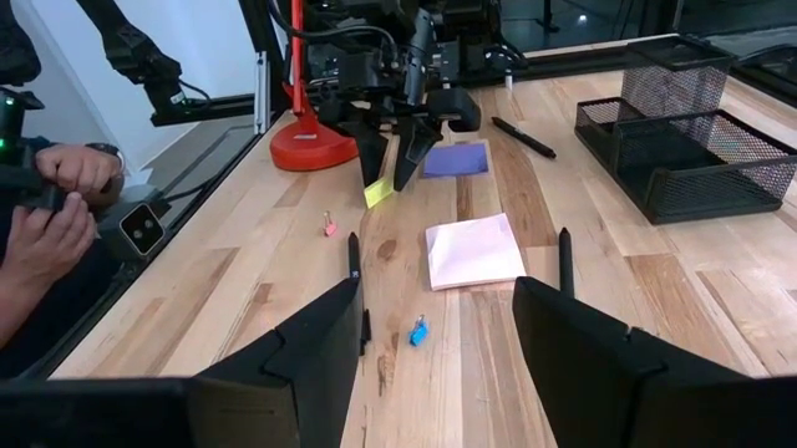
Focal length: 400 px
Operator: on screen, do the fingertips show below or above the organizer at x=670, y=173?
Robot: below
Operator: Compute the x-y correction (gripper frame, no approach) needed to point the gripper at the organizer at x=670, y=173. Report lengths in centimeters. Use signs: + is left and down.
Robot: -20.5, 2.1
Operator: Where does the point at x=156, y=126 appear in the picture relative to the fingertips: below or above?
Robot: above
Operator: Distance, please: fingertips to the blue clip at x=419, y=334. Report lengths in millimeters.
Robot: 190
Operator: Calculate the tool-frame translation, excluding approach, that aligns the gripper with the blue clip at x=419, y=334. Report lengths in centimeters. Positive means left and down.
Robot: 0.4, 12.0
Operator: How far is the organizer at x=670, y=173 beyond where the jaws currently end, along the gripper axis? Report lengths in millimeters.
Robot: 229
